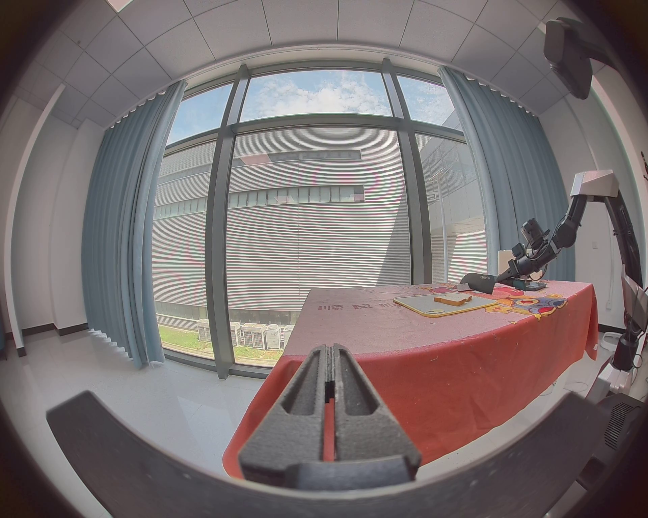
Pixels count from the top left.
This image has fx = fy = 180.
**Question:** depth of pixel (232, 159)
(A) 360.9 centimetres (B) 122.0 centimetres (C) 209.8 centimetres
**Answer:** B

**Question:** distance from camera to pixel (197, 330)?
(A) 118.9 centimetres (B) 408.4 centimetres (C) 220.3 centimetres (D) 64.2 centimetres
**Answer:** A

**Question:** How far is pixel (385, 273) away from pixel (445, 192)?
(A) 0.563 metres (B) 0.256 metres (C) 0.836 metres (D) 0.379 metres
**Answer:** C

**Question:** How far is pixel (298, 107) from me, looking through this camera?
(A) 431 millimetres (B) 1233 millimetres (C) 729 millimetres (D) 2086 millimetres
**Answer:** B

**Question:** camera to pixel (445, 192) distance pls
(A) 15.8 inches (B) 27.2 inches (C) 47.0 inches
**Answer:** C

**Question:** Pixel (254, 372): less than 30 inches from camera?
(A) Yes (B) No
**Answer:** B

